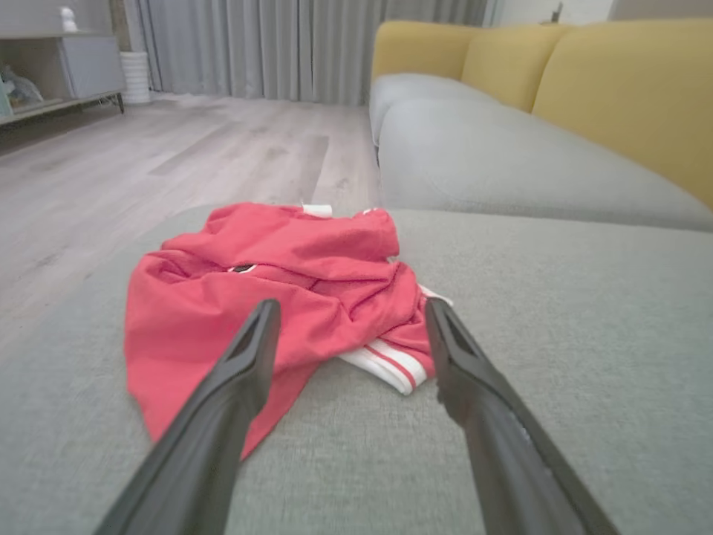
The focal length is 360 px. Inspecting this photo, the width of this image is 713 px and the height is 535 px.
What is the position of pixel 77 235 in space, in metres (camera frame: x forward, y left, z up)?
(1.104, 0.867, 0.101)

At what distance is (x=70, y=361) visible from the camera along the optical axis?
0.23 m

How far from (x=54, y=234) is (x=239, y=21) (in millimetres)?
2895

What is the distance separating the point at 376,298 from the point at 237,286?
9.0 cm

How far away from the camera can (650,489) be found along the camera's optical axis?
0.549 ft

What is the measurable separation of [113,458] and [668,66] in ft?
4.10

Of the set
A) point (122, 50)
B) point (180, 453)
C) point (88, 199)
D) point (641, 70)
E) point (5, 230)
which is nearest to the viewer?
point (180, 453)

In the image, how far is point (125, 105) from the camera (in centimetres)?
277.9

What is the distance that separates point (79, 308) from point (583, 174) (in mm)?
796

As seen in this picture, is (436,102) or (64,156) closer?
(436,102)

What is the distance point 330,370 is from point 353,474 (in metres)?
0.06

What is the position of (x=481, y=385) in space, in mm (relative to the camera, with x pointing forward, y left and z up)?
(74, -26, -24)

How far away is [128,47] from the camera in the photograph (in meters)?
2.70

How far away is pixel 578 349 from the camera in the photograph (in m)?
0.24

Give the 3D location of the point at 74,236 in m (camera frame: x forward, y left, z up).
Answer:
(1.095, 0.870, 0.096)

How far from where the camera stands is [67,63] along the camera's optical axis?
1959 mm

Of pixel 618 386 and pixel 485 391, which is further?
pixel 618 386

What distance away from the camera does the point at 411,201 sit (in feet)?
2.48

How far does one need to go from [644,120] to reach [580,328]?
3.172 feet

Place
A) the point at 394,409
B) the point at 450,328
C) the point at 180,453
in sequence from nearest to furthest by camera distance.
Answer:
the point at 180,453 < the point at 450,328 < the point at 394,409

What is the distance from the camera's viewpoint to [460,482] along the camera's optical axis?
0.17 metres

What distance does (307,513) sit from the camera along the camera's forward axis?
154 mm

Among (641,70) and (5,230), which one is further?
(5,230)
